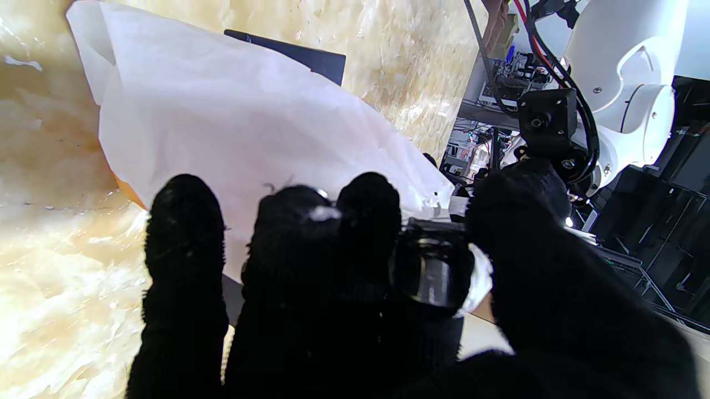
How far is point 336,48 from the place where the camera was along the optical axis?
0.32 metres

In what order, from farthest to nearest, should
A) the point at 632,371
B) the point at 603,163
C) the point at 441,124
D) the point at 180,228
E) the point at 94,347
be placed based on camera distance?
the point at 441,124 → the point at 603,163 → the point at 94,347 → the point at 180,228 → the point at 632,371

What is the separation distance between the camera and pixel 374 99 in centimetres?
42.5

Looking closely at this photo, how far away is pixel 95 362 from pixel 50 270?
0.09 m

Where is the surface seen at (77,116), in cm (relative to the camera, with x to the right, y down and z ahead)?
(-14.1, -4.4, 16.0)

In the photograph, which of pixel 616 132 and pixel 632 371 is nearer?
pixel 632 371

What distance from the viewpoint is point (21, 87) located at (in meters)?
0.14

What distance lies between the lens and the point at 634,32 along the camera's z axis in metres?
0.29

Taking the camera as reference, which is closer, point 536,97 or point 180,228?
point 180,228

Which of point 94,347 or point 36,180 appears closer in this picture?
point 36,180

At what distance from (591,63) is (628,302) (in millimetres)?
373

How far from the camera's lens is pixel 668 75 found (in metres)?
0.29

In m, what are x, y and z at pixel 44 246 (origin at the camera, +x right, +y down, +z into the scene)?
(-0.169, 0.028, 0.169)

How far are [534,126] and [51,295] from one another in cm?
38.3

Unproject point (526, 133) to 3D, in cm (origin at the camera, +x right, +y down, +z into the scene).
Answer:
(17.2, -6.0, 28.0)

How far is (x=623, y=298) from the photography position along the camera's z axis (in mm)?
50

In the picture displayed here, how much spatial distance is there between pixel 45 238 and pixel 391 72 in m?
0.42

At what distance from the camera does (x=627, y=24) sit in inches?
11.43

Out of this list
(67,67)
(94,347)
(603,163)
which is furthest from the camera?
(603,163)

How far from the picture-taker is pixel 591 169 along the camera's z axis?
26.2 centimetres

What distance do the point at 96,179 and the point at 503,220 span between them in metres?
0.21

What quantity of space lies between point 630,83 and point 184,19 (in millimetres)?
399

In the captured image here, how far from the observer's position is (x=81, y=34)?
0.485ft
